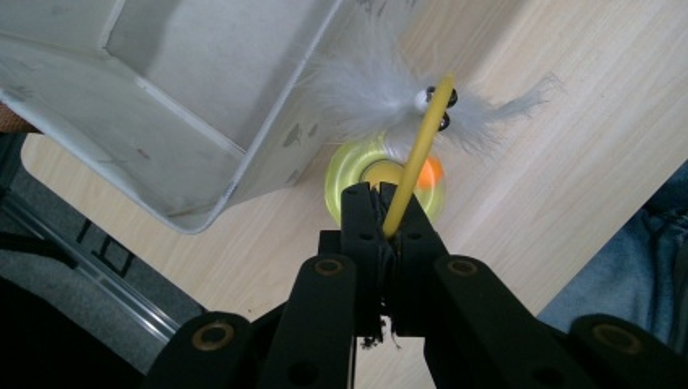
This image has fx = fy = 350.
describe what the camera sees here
A black gripper holds a thin yellow stick over a light wood-grain table, with a fluffy pale feathery item, a round yellow-green object and a grey-white bin nearby.
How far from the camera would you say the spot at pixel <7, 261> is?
125.2 cm
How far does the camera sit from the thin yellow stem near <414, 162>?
9.4 cm
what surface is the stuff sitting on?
A light wood-grain tabletop
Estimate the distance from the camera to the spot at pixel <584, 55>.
32.8 cm
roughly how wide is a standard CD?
A standard CD is 12 cm across.
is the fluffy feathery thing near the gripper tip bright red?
No, the feathery thing is pale grey-white, not red.
